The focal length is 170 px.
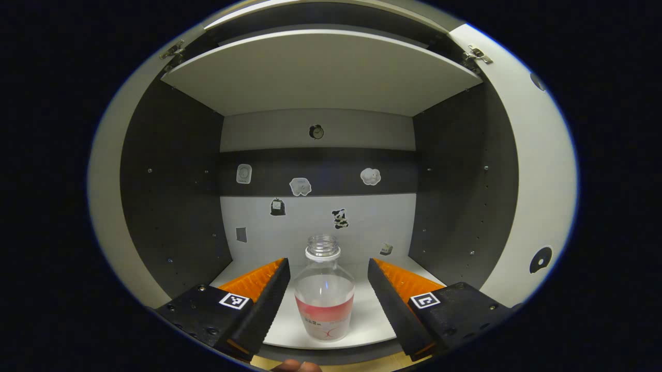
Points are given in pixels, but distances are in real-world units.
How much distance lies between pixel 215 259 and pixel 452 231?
1.638ft

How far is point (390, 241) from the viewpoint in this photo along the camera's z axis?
393mm

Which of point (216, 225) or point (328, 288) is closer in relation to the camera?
point (328, 288)

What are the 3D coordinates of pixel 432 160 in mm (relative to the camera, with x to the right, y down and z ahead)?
(224, -69, 314)

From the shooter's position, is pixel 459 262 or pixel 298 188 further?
pixel 298 188

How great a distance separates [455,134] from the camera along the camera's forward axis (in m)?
0.23

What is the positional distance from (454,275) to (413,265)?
145 millimetres

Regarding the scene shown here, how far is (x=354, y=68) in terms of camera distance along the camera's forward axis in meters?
0.18

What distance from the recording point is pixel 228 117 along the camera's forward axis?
320 mm

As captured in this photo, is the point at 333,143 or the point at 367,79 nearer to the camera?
the point at 367,79

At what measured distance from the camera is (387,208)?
38.3cm

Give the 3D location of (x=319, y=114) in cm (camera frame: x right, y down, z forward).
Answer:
(-2.6, -19.1, 34.5)

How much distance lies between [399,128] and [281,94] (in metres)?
0.29

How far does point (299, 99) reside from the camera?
0.29 meters

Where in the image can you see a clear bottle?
[325, 302]

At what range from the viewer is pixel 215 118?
0.28 meters

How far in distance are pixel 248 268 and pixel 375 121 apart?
52.0cm

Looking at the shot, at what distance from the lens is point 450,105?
0.727 ft
